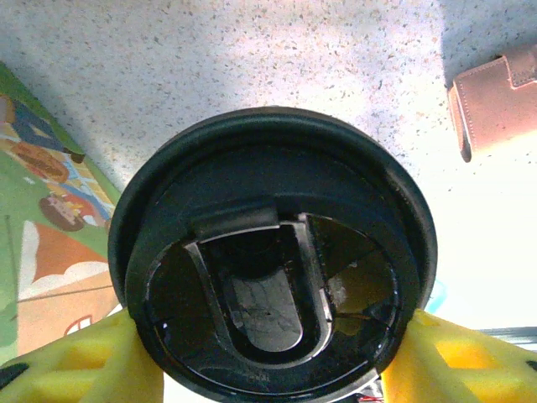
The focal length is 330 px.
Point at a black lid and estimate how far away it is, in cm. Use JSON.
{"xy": [273, 241], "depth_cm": 7.0}
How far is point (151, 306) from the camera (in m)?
0.079
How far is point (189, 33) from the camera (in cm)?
26.7
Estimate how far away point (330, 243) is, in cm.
7.0
